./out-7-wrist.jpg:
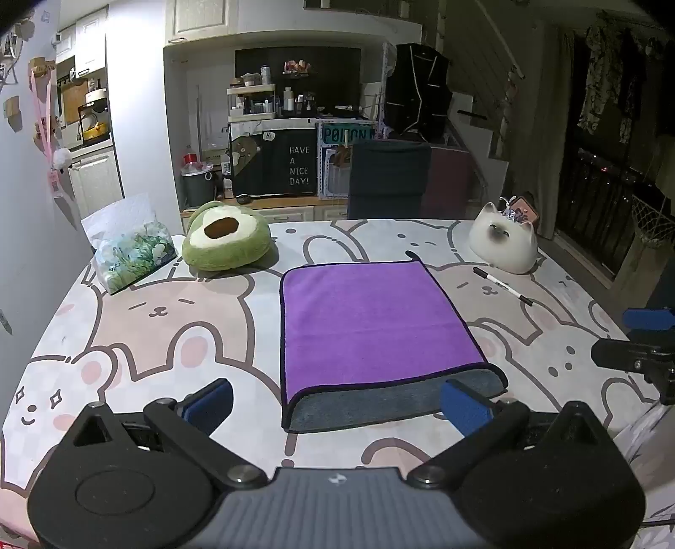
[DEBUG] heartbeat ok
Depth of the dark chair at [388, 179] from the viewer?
52.7 inches

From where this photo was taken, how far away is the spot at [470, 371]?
15.4 inches

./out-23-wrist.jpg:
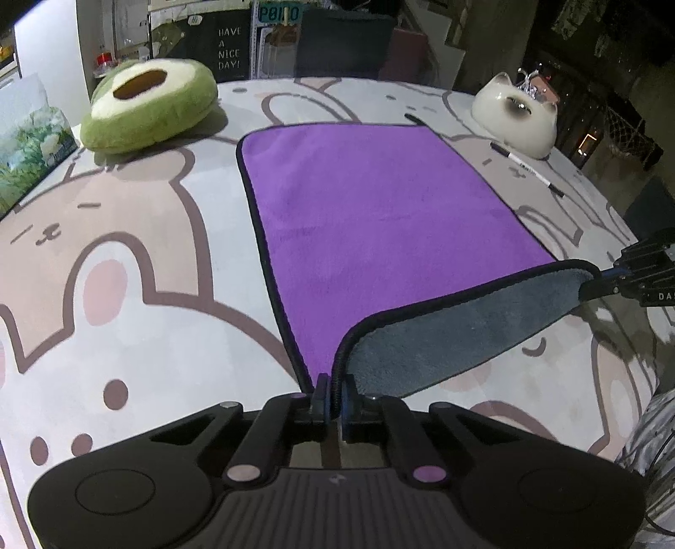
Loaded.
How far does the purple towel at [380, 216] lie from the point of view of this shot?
11.0 inches

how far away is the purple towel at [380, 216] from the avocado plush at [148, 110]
10.8 inches

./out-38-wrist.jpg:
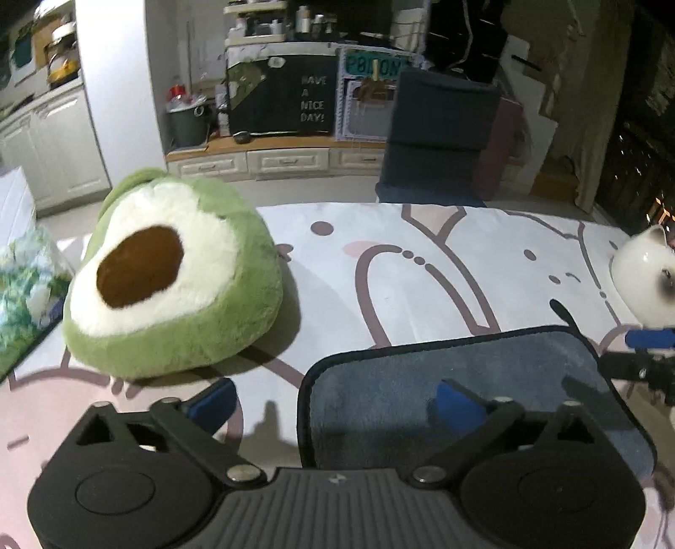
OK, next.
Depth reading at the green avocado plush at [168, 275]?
6.7 inches

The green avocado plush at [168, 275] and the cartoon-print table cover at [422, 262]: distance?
9.5 inches

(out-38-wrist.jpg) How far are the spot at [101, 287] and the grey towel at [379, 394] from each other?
8.1 inches

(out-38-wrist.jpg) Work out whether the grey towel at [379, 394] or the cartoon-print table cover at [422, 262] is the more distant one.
The cartoon-print table cover

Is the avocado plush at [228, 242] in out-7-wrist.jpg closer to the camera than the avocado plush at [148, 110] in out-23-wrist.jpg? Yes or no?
No

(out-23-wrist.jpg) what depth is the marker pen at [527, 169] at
16.5 inches

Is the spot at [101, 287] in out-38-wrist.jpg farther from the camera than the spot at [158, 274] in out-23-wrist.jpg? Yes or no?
No

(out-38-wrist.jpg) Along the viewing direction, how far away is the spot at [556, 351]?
9.8 inches

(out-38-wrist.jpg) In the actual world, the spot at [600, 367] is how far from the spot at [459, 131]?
36.3 inches

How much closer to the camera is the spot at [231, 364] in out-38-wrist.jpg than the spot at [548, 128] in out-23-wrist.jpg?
6.9 inches

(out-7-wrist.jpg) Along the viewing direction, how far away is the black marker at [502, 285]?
23.4 inches

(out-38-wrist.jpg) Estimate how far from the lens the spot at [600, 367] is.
9.2 inches

